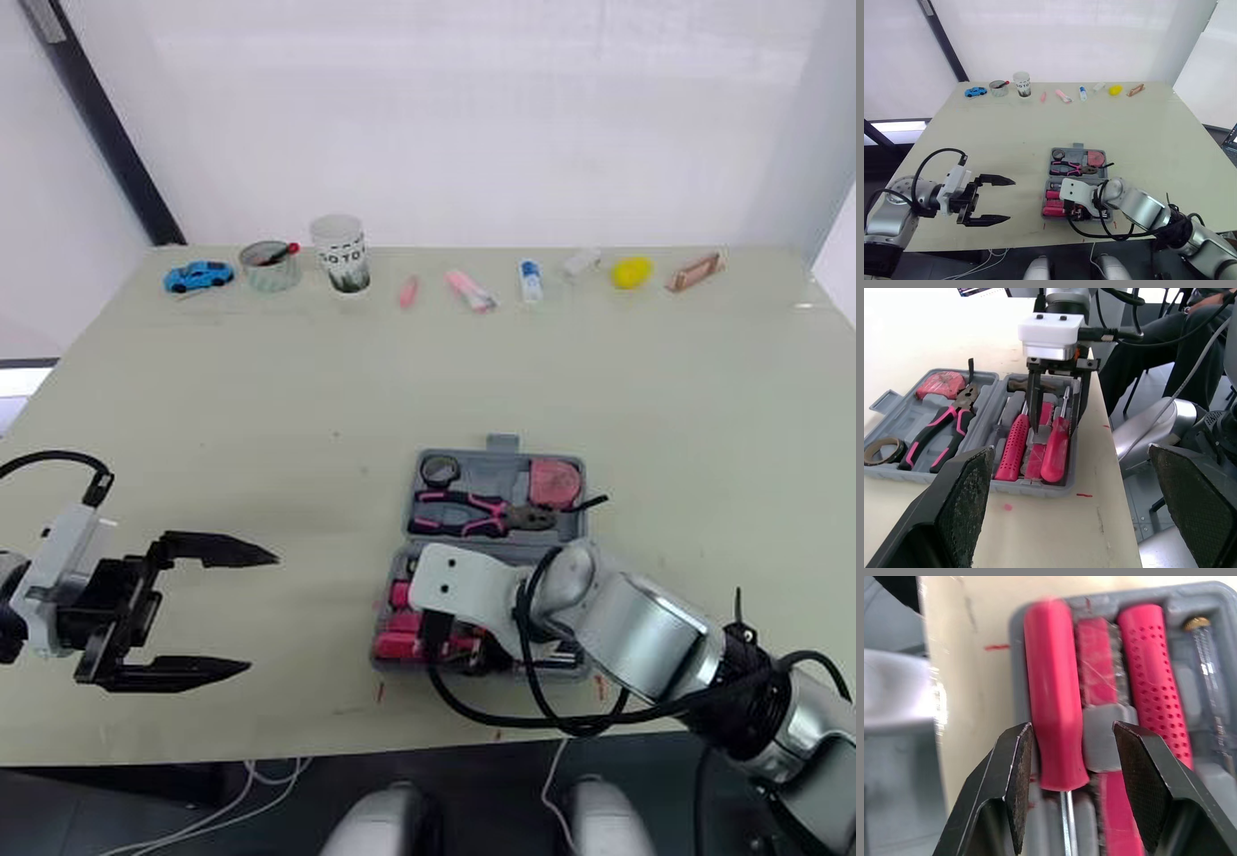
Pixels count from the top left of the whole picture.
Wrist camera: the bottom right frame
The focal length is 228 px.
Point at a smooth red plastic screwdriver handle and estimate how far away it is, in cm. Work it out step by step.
Location: (1053, 693)
Endpoints: (1044, 601), (1065, 791)
Apparent size = sqrt((1065 - 1044)**2 + (791 - 601)**2) = 191 px
Physical size ~ 8.4 cm
Distance from the camera = focal length * physical size / apparent size = 228 * 8.4 / 191 = 10.0 cm
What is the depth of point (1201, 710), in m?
0.111
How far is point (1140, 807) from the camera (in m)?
0.081
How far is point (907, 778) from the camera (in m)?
0.806
